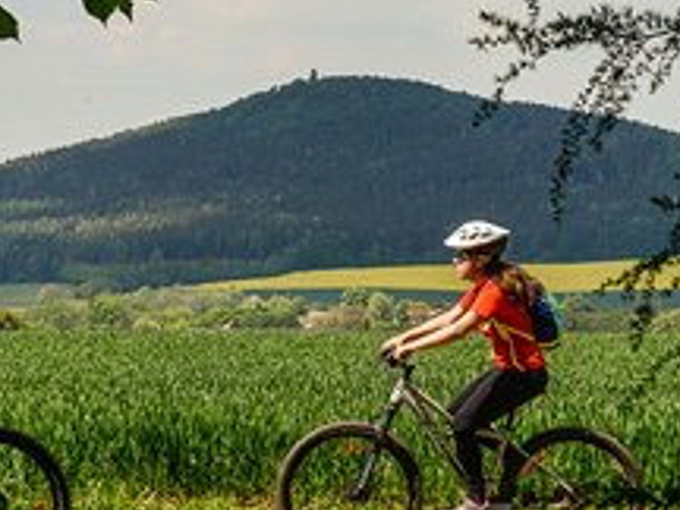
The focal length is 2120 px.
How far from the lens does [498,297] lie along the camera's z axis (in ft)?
38.6

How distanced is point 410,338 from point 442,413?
0.52 meters

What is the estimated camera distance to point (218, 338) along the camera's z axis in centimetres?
4969

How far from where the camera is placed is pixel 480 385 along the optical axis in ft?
40.3

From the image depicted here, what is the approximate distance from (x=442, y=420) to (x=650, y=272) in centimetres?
701

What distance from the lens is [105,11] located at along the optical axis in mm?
8503

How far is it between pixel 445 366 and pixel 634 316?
29797 mm

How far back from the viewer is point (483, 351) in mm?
41792

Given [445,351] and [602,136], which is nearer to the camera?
[602,136]

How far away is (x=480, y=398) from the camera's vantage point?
478 inches

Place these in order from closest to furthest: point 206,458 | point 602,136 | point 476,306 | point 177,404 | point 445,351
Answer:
point 602,136, point 476,306, point 206,458, point 177,404, point 445,351

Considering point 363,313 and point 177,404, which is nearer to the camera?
point 177,404

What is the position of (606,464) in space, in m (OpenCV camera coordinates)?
(1.56, 1.23, 12.50)

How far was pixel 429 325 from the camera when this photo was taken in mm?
12271

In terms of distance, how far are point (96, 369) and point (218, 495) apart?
17.5 m

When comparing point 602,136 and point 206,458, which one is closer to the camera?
point 602,136

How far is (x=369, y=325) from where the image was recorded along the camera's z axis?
62.2 m

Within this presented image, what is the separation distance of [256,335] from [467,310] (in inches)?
1644

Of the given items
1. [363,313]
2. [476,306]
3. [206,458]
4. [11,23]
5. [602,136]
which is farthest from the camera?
[363,313]

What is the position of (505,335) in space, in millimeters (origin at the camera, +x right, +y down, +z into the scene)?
(926, 449, 11883)

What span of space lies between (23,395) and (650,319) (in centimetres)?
1895

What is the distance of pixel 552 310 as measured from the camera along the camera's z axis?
12.0 metres

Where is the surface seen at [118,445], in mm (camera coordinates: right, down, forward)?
(-1837, 1574, 17685)
